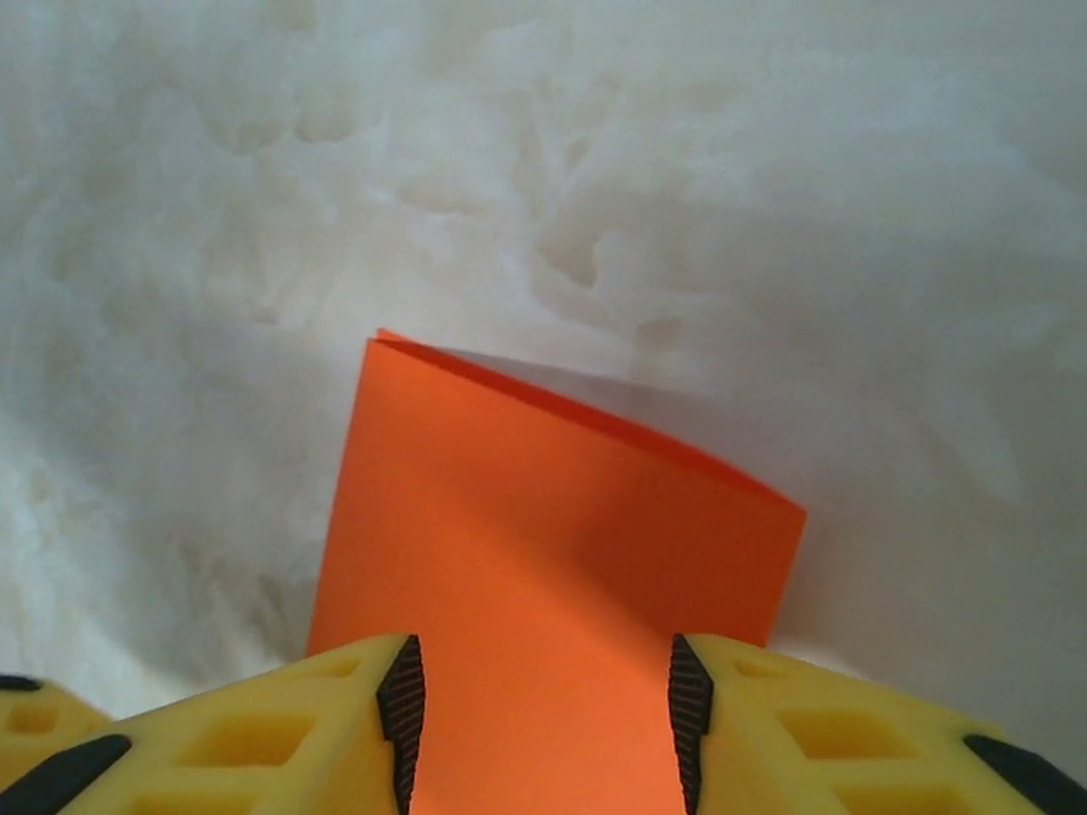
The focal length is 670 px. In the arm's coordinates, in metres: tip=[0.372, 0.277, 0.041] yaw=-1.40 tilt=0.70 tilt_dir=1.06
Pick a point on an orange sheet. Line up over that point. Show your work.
Orange sheet: at (522, 527)
Spot straight below the gripper: (623, 619)
Offset right in the picture: about -0.020 m
Offset up in the picture: about 0.014 m
Picture right, in the arm's axes = (cos(yaw), sin(yaw)) = (cos(-1.40), sin(-1.40)) = (0.170, -0.985)
Picture up, in the arm's axes = (-sin(yaw), cos(yaw)) = (0.985, 0.170)
Move = offset right * picture right + offset up * picture up = -0.020 * (0.170, -0.985) + 0.014 * (0.985, 0.170) = (0.010, 0.022) m
Target = tip + move = (0.372, 0.277) + (0.010, 0.022) = (0.382, 0.299) m
Length of the move = sqrt(0.010^2 + 0.022^2) = 0.024 m
Already lined up (within 0.02 m)? 0.024 >= 0.02, so no
